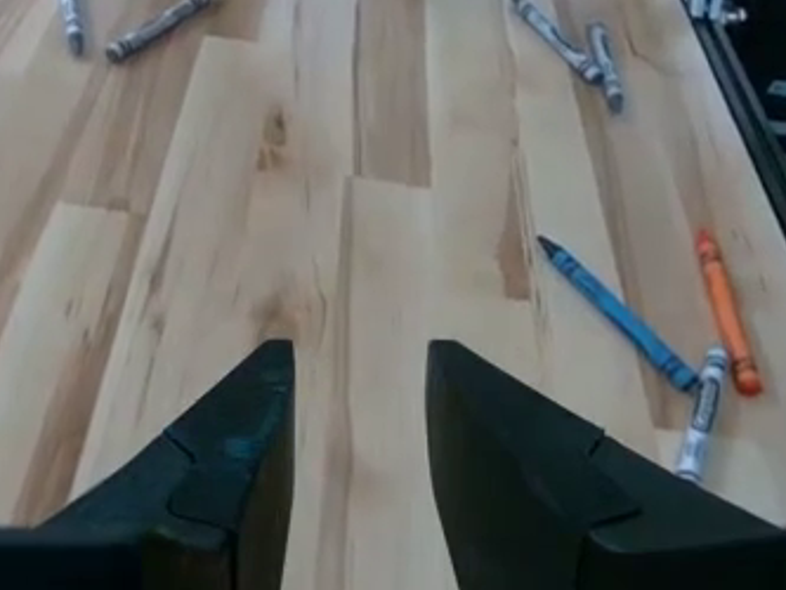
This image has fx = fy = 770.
**Which sideways nudge to the grey crayon at (138,38) is the risky one with the small blue crayon at (657,350) nearby, right or left from the camera's view?**
right

**If a robot that mixes up left and right were told to grab the one on the left in this view, which of the small blue crayon at (657,350) or the grey crayon at (138,38) would it grab?**
the small blue crayon

**Viewed upside down, would the grey crayon at (138,38) look higher in the photo than the small blue crayon at (657,350)?**
no

